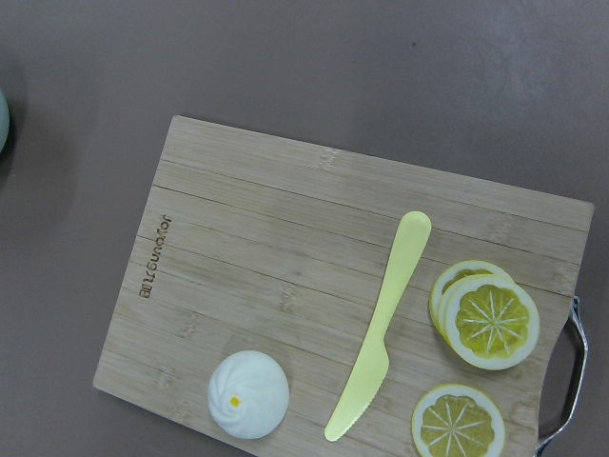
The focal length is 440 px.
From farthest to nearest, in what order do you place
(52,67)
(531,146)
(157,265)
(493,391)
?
1. (52,67)
2. (157,265)
3. (531,146)
4. (493,391)

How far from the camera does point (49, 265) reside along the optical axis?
406 mm

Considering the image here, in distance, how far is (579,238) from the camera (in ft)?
0.96

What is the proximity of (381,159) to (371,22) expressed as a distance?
119mm

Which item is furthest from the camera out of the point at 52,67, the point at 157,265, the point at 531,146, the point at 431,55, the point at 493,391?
the point at 52,67

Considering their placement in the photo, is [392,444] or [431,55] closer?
[392,444]

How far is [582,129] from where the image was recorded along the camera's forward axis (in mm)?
312

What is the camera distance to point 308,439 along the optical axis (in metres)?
0.32

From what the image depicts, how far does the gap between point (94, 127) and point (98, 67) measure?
0.06 meters

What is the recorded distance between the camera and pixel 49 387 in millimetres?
391

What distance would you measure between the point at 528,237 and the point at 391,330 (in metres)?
0.12

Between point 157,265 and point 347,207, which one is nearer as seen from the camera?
point 347,207

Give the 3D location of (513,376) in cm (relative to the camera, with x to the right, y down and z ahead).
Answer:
(13.9, 10.0, 29.4)

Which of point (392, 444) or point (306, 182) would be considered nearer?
point (392, 444)

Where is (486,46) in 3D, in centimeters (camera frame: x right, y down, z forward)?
(13.8, -13.8, 33.6)

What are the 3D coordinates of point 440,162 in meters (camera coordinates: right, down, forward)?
(0.102, -0.049, 0.333)

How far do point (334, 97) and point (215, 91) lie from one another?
10.7 centimetres

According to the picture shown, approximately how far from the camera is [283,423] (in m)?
0.33

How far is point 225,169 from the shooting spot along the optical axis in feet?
1.20

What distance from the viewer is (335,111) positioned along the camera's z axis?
0.36m

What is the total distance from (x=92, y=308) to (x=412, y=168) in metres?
0.30

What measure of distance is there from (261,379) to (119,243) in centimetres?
18.2

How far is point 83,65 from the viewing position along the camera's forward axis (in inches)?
16.69
